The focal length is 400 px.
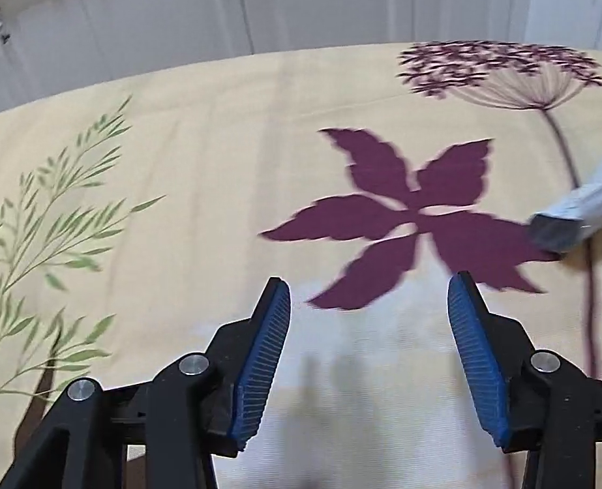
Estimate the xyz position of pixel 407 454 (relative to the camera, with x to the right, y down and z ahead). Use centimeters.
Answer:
(3.3, 7.4, 12.2)

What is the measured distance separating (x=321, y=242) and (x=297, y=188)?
0.124 feet

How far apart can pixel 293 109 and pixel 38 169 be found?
21.1cm

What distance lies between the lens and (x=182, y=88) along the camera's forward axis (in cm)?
29.4

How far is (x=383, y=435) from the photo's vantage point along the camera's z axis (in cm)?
12.8

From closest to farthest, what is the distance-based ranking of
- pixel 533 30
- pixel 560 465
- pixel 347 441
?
pixel 560 465
pixel 347 441
pixel 533 30

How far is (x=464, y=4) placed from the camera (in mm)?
856

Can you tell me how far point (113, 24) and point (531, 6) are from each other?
1.155 m

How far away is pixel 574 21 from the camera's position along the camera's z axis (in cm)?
66.2

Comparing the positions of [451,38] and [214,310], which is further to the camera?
[451,38]

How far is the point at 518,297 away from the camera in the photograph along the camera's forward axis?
0.146m

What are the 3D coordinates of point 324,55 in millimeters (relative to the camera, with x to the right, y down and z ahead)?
(15, -146, 288)

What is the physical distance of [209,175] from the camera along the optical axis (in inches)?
8.77

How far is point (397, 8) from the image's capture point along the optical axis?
0.879m

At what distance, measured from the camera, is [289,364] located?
0.493 ft

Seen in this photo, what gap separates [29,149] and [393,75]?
1.037ft

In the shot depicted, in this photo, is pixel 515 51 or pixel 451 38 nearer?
pixel 515 51

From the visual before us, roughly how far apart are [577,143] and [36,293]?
1.069ft

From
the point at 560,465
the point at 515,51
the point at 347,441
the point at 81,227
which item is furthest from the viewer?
the point at 515,51

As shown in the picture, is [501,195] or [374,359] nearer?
[374,359]

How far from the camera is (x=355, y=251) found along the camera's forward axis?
0.175 metres

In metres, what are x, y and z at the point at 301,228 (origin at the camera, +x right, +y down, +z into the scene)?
(0.000, -0.007, 0.189)

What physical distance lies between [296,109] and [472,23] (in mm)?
956
